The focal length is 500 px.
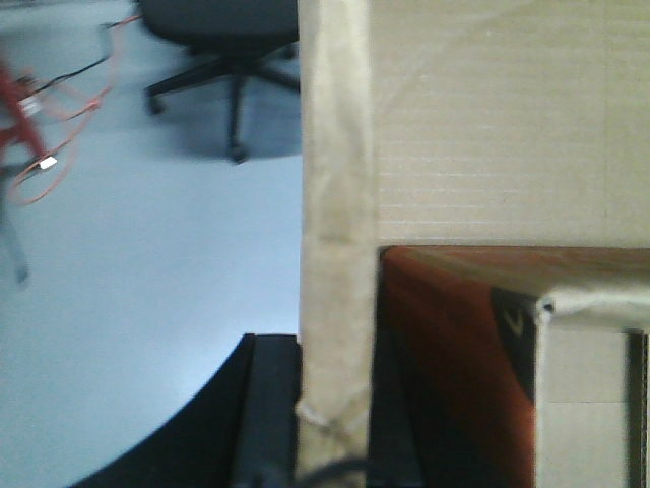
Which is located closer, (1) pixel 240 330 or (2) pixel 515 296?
(2) pixel 515 296

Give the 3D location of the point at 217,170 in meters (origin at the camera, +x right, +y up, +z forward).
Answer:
(-0.256, 0.140, 1.364)

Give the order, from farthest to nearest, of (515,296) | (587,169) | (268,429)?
(587,169)
(515,296)
(268,429)

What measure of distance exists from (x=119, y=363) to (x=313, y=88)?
146.0 cm

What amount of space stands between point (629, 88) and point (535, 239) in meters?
0.13

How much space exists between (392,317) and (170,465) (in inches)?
5.93

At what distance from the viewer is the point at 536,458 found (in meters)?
0.12

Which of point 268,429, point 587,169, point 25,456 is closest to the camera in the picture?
point 268,429

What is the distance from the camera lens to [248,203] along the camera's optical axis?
1363 millimetres

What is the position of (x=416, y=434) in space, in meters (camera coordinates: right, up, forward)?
(0.016, -0.033, 0.078)

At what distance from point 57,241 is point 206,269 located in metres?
0.38

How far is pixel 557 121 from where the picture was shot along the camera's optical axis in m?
0.22

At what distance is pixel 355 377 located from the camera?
0.277ft

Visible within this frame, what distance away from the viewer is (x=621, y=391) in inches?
9.11

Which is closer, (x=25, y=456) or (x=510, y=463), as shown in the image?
(x=510, y=463)

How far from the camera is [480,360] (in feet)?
0.40

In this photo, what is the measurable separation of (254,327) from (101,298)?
1.404 ft

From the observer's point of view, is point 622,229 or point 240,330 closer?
point 622,229

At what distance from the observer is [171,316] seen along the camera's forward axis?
1362mm

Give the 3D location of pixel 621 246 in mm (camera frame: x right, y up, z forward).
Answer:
(151, -12, 248)

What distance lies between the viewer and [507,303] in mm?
118

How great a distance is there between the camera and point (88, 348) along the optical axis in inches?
52.77

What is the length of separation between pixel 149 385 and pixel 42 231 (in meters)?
0.49
